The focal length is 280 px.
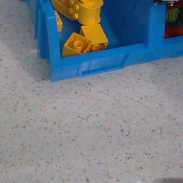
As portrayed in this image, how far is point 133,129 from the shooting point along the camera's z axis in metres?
0.398

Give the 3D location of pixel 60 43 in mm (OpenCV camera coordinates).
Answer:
(-51, -77, 452)

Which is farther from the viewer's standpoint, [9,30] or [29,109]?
[9,30]

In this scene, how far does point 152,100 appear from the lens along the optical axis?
430mm

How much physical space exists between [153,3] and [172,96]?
14.5cm

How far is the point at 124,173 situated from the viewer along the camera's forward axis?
0.363 metres

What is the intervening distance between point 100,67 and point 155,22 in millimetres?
95

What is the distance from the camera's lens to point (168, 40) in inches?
16.52

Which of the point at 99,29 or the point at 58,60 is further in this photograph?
the point at 99,29

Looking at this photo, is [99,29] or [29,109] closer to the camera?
[29,109]

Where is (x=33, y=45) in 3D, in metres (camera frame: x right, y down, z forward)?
(-0.093, -0.073, 0.445)

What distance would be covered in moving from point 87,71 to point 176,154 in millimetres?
162

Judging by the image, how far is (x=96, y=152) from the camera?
37.0 centimetres

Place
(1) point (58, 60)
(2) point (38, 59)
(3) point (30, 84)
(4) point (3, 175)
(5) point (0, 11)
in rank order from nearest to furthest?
(4) point (3, 175)
(1) point (58, 60)
(3) point (30, 84)
(2) point (38, 59)
(5) point (0, 11)

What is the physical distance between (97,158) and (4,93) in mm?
155

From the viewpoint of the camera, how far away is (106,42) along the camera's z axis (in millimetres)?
433

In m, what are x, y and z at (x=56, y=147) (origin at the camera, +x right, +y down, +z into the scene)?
(-0.045, 0.072, 0.362)

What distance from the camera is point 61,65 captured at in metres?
0.371

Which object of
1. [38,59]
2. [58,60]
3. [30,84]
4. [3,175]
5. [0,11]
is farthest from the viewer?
[0,11]

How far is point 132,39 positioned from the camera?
0.436 metres

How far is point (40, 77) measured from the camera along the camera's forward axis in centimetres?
41.4

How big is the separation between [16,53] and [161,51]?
0.217 metres

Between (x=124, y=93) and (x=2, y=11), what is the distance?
0.253m
